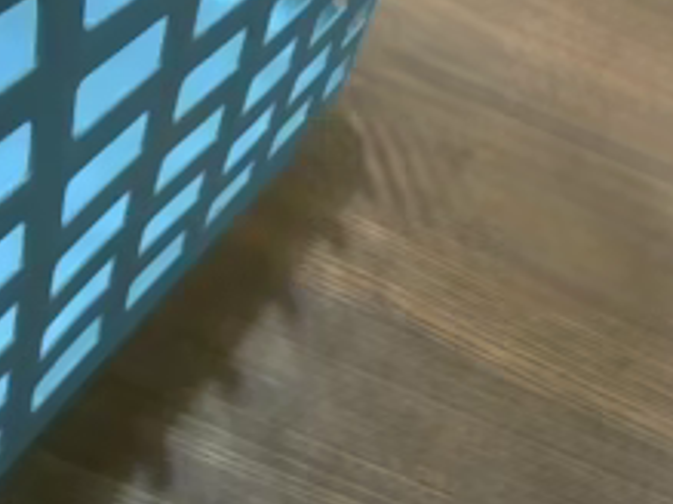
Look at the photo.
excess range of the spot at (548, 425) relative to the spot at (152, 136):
0.117 m
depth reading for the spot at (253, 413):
0.310 m
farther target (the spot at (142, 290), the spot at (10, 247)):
the spot at (142, 290)
